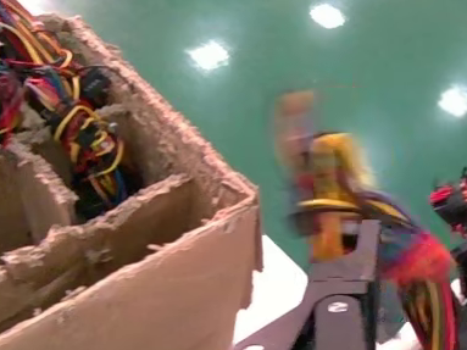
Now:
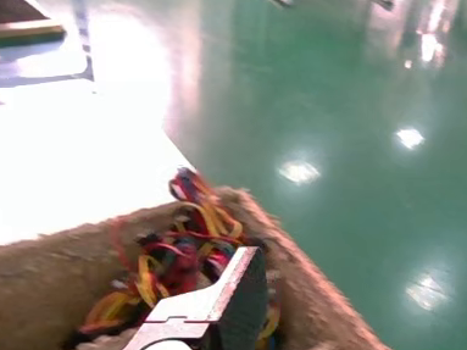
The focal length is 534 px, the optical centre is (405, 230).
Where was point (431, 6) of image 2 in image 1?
out of view
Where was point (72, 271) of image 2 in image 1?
out of view
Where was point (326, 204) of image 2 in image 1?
[230, 82]
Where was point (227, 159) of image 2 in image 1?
[110, 28]
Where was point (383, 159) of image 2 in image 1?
[298, 37]
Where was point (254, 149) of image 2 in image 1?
[145, 21]
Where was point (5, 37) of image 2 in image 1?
out of view
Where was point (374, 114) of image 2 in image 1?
out of view
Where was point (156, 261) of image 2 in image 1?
out of view
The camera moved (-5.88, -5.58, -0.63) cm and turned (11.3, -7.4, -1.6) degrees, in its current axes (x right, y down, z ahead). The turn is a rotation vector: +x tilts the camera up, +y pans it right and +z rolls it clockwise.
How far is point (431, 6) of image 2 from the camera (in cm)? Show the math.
In image 1: out of view, so can't triangulate
Depth ≈ 414.8 cm
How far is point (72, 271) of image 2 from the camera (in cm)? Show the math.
In image 1: out of view, so can't triangulate
Depth ≈ 44.2 cm
